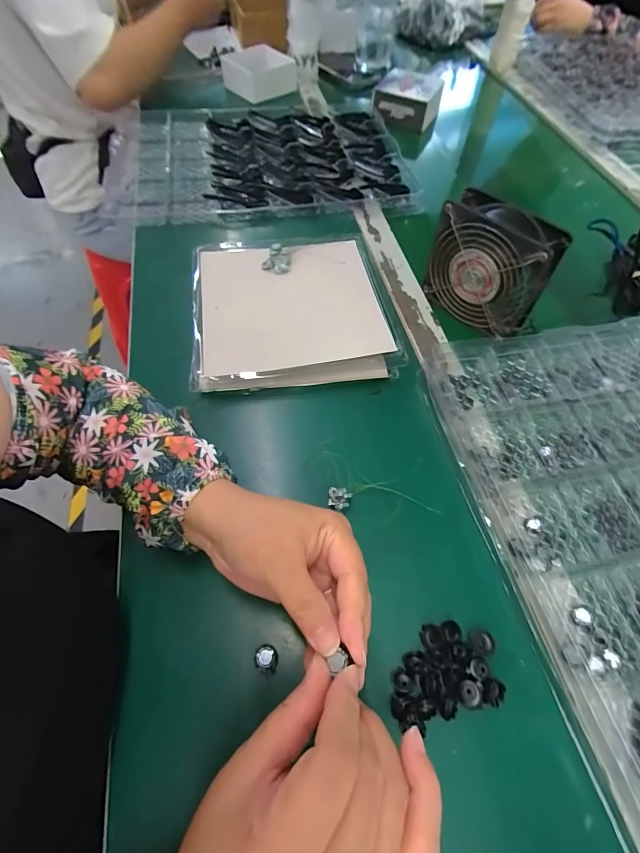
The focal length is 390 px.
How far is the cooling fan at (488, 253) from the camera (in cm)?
41.4
